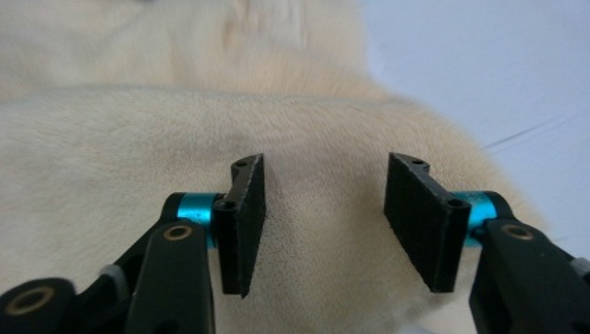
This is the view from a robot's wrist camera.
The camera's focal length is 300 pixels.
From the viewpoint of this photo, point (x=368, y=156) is 156 millimeters away.
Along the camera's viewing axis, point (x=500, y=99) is 202 millimeters out.
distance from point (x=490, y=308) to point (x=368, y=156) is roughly 96 millimeters
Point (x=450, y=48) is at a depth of 223 millimeters.
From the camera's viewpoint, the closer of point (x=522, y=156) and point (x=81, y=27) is point (x=522, y=156).
